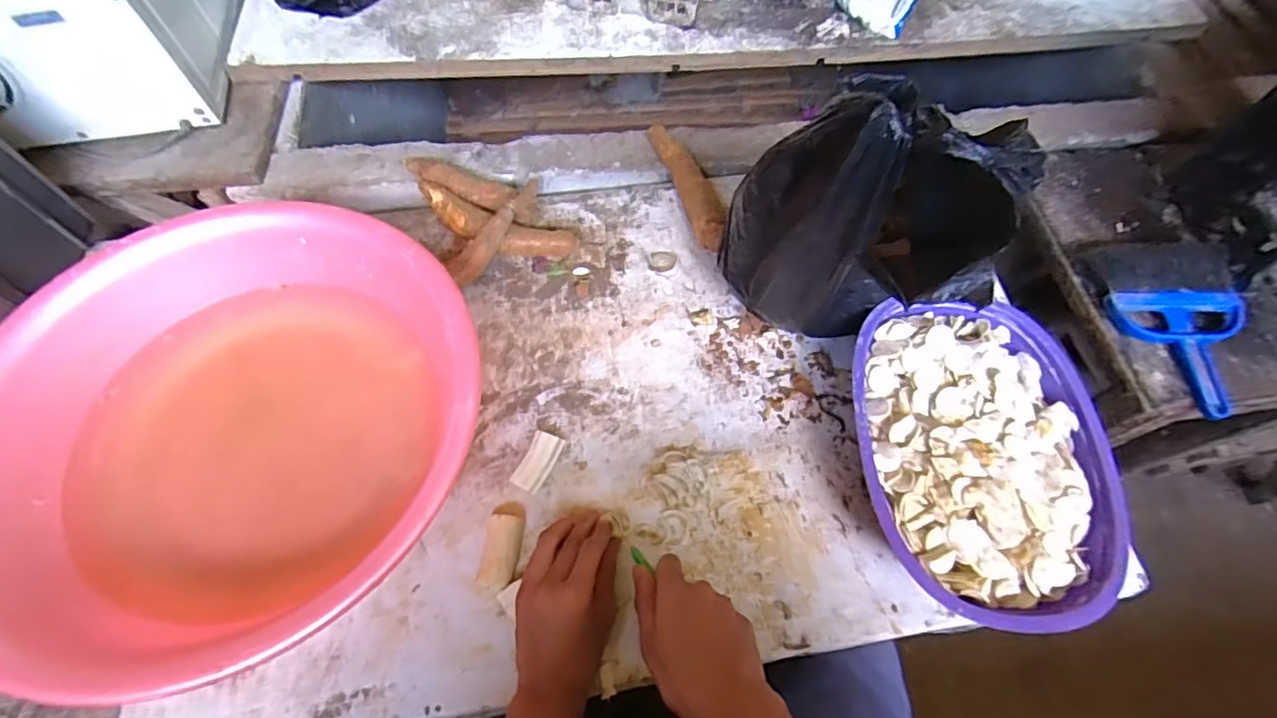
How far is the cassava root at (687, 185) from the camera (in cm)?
70.2
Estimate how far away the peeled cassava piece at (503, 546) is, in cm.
51.3
